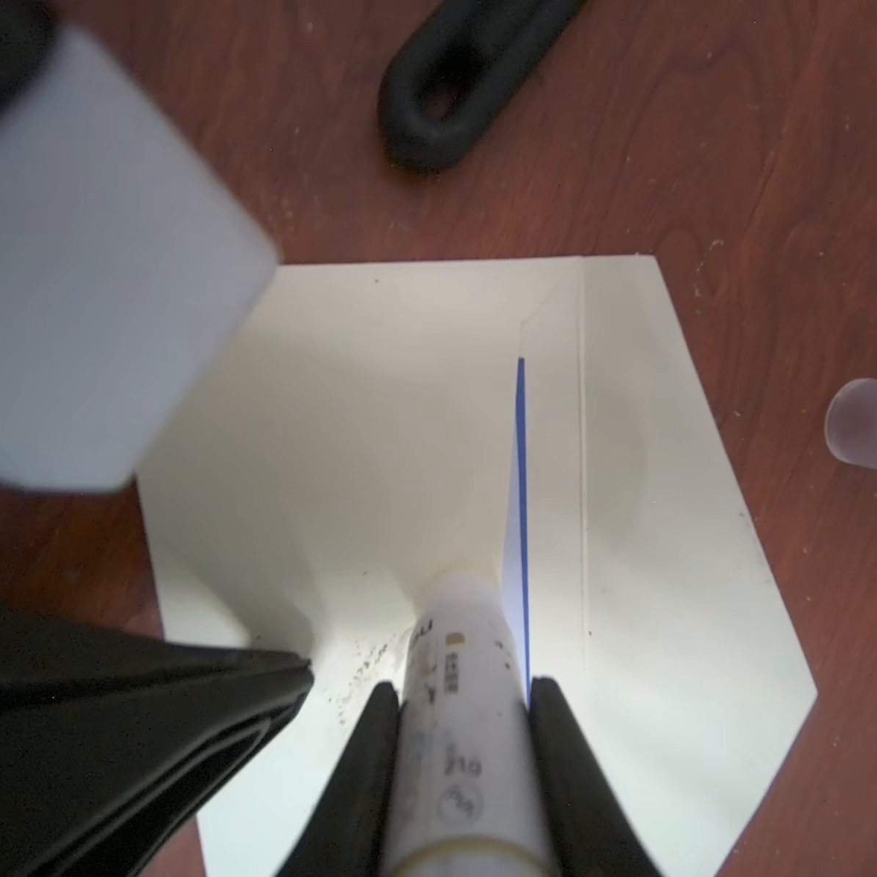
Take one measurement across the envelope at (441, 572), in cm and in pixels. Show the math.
Real size ≈ 17.7 cm
Opposite edges: (155, 581), (768, 563)
Size in the image = √((768 - 155)² + (581 - 563)²) = 613 px
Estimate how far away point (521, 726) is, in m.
0.08
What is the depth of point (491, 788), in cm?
6.6
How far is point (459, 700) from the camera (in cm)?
8.2
